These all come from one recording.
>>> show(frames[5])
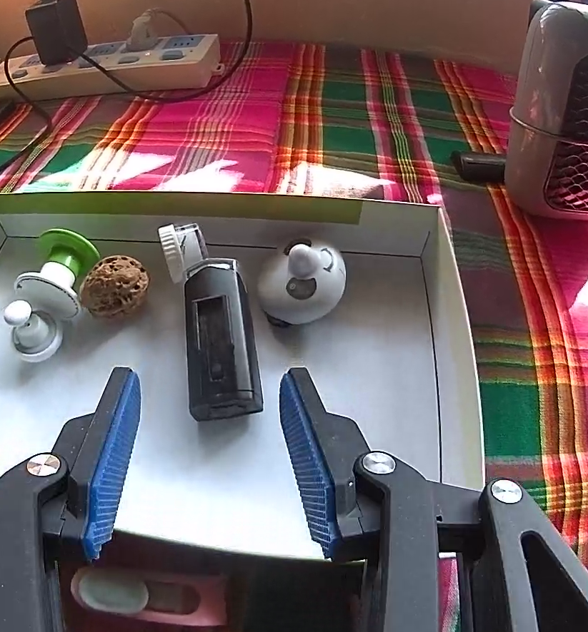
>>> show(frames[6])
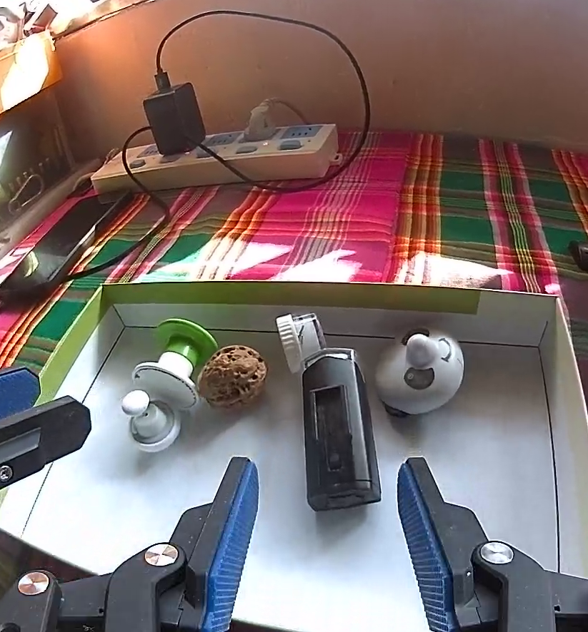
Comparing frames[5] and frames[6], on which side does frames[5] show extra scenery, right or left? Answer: Right
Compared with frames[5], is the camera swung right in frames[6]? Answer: No
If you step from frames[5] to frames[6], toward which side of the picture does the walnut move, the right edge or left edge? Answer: Right edge
